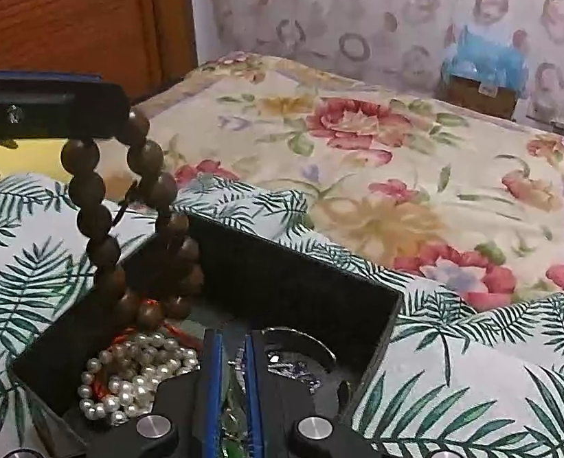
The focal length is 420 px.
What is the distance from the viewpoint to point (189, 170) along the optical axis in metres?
0.86

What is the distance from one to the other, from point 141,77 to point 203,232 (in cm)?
115.5

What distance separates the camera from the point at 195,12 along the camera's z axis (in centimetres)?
201.5

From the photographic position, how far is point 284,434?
7.8 centimetres

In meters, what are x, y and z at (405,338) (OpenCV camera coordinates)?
(0.069, 0.060, 0.223)

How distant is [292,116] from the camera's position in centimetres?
109.3

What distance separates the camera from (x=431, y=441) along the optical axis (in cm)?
17.9

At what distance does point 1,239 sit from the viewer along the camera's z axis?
11.72 inches

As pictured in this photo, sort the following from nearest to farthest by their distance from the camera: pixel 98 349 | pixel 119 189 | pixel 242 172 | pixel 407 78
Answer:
pixel 98 349, pixel 119 189, pixel 242 172, pixel 407 78

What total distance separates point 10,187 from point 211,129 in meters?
0.68

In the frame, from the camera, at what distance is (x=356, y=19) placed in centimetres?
178.2

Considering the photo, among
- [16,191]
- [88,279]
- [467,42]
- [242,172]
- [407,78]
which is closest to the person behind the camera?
[88,279]

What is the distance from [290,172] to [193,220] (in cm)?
66.6

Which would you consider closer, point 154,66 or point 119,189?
point 119,189

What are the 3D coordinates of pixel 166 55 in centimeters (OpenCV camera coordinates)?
(-37.4, -58.5, 130.0)

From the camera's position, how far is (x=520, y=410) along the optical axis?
0.18 meters

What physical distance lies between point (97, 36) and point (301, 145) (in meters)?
0.63

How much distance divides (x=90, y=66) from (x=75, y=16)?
15.3cm

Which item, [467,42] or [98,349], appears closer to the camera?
[98,349]

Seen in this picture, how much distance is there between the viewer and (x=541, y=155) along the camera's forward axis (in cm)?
96.4

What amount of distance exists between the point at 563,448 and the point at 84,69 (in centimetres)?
119.2

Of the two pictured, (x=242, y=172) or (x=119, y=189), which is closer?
(x=119, y=189)

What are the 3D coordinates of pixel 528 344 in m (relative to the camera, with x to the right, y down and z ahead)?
(0.320, 0.142, 0.461)
